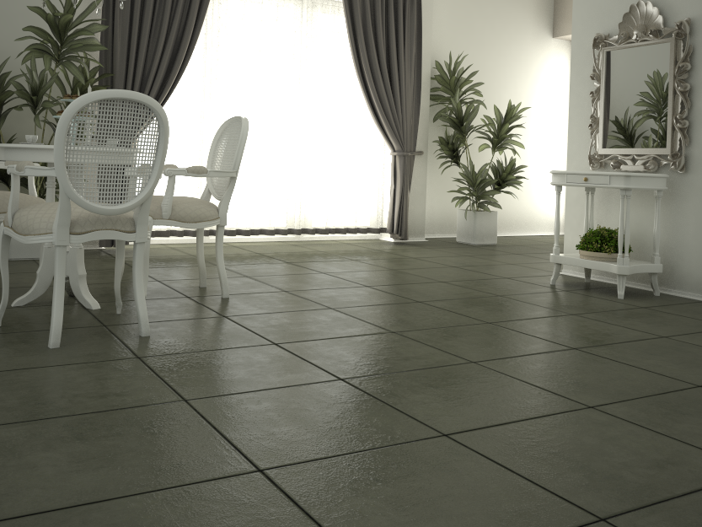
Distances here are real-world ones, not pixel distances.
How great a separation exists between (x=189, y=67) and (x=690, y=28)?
13.4ft

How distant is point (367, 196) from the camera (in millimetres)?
7572

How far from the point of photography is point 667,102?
4.88 meters

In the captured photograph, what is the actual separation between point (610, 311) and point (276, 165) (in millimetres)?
3667

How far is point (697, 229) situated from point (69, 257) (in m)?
3.84

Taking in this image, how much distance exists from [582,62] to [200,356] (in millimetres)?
3950

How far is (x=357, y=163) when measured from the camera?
7.48m

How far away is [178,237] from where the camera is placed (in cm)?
701

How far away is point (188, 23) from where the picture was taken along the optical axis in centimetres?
625

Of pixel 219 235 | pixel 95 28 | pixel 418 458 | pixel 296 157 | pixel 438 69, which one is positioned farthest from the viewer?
pixel 438 69

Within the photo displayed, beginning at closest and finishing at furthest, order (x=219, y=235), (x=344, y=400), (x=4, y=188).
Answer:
(x=344, y=400) → (x=219, y=235) → (x=4, y=188)

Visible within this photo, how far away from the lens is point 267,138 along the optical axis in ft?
23.1

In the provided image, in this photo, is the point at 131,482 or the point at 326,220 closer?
the point at 131,482

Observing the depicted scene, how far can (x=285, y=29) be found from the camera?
695 centimetres

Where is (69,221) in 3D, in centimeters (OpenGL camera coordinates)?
(-116, 17, -307)

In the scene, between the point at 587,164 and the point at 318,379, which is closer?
the point at 318,379

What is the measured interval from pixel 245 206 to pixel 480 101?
289cm

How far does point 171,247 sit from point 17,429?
4589 millimetres

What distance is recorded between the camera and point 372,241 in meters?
7.85

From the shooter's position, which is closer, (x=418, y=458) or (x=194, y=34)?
(x=418, y=458)

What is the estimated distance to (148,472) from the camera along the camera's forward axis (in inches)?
76.2

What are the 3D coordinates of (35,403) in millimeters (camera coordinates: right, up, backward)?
(-988, -433, -2418)

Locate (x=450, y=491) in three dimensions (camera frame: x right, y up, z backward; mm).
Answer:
(242, -547, -1888)
